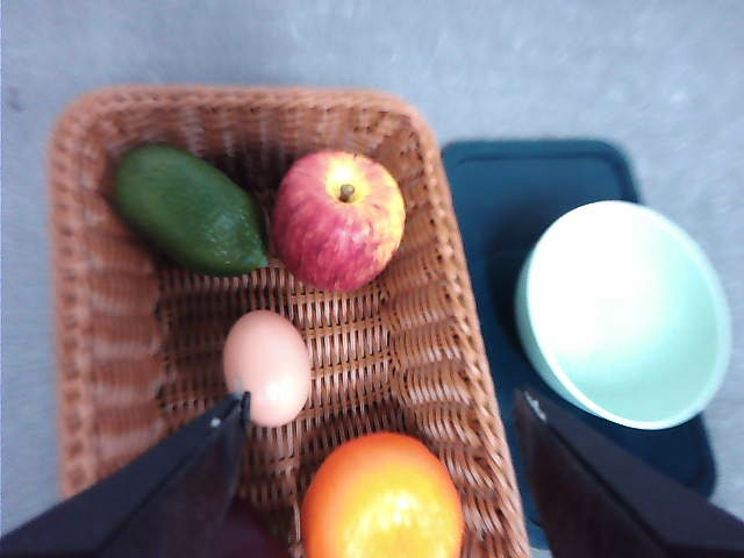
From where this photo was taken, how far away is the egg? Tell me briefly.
Somewhere near 10.4 inches.

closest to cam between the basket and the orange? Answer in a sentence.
The nearer one is the orange.

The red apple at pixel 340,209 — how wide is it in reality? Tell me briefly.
About 2.6 inches across.

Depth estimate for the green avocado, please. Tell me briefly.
About 10.1 inches from the camera.

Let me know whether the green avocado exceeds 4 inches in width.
No.

